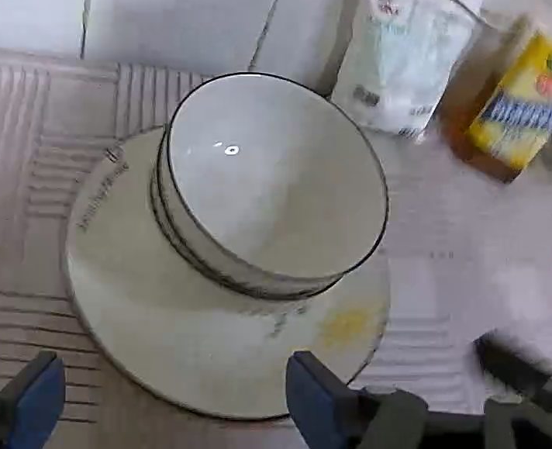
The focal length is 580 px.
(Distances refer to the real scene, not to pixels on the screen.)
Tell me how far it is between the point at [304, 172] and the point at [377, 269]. 9.4 centimetres
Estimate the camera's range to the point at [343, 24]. 48.6 centimetres
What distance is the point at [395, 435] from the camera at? 8.7 centimetres
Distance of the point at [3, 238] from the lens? 34.3 centimetres
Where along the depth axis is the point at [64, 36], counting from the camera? 44.4 centimetres
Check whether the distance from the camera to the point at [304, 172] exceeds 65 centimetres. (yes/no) no
